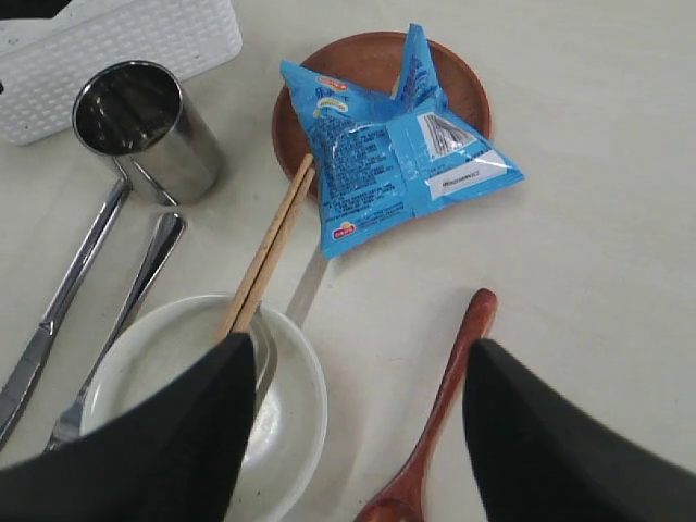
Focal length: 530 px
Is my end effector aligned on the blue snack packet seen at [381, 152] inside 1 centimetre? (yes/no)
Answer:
No
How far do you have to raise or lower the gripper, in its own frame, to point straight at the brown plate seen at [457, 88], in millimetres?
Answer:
41 millimetres up
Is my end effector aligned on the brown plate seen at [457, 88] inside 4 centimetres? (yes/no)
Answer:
No
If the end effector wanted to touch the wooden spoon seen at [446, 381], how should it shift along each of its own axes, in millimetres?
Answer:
59 millimetres to the right, then 117 millimetres down, then 169 millimetres forward
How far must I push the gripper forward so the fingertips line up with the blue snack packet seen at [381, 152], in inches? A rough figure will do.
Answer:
8 inches
